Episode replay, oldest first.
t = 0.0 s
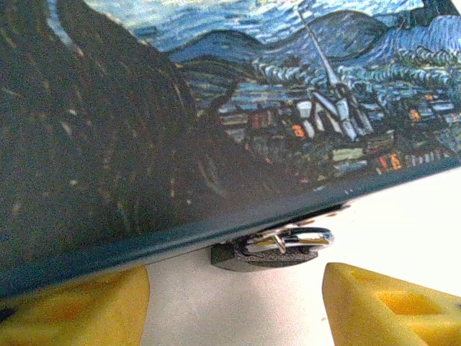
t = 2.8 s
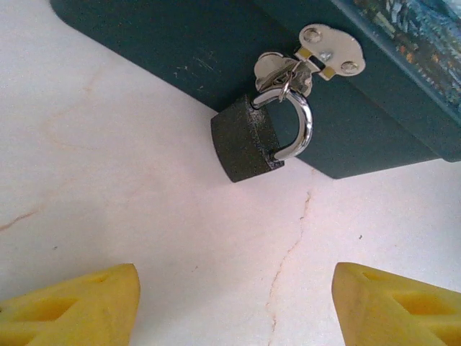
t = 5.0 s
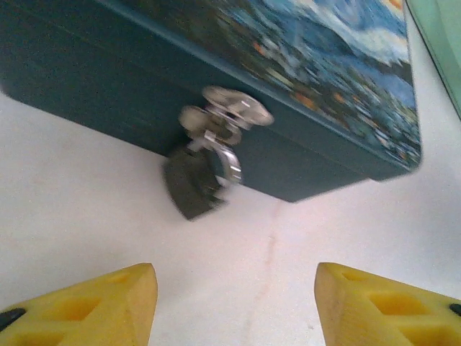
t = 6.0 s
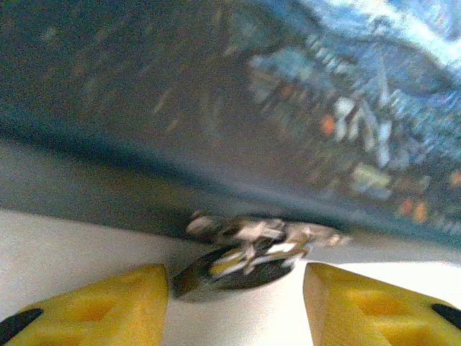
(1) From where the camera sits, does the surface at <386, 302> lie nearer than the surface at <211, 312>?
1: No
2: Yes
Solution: 2
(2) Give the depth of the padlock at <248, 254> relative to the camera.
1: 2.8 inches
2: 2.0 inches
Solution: 1
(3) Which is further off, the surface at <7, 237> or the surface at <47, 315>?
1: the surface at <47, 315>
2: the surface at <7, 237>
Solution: 2
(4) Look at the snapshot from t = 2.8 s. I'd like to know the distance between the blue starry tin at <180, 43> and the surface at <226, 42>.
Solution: 0.7 inches.
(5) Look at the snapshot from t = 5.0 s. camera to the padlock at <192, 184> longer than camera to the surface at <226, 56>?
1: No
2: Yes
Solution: 2
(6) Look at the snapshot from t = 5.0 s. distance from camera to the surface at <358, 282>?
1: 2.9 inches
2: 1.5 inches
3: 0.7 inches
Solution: 1
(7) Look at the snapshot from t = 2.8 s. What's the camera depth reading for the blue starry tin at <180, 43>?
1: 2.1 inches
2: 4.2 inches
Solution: 2
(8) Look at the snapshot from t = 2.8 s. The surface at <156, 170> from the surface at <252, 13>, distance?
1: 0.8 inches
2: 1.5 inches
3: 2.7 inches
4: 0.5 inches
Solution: 3
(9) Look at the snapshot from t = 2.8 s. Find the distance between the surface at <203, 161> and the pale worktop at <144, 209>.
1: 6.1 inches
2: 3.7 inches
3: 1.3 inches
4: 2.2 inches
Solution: 3
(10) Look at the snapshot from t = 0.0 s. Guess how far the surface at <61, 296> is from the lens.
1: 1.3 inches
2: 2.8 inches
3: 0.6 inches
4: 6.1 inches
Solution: 2
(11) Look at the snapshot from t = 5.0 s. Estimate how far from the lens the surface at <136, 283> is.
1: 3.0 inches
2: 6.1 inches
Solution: 1
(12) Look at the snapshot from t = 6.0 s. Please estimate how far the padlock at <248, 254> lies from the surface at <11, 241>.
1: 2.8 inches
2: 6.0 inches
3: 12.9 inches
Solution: 1
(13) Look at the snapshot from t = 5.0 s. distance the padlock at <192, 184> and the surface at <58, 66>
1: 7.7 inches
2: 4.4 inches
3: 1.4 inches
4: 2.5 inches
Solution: 4
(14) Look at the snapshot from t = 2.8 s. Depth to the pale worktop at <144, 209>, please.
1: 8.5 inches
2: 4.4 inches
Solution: 2
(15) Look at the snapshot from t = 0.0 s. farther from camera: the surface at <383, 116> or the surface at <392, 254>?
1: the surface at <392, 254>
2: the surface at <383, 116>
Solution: 1
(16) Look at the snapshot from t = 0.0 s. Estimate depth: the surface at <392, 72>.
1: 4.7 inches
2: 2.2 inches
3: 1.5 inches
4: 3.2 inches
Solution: 4
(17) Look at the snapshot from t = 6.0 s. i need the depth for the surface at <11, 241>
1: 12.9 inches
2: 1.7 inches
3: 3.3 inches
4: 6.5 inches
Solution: 3
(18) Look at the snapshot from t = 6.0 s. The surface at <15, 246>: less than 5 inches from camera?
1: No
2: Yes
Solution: 2
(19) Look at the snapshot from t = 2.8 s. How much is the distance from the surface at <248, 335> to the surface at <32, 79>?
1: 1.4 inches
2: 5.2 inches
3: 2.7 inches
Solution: 2
